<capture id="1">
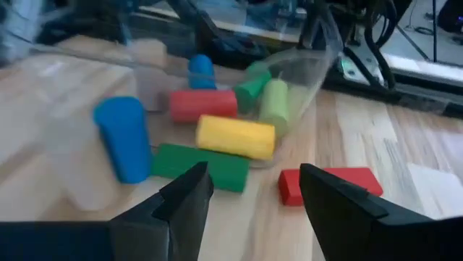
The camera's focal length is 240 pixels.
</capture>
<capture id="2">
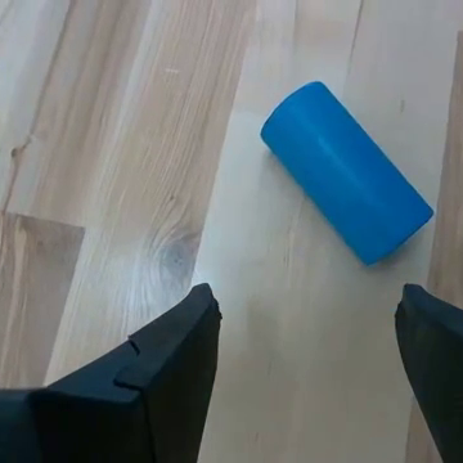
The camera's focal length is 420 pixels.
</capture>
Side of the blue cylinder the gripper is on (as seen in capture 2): left
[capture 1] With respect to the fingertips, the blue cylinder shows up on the left side of the frame.
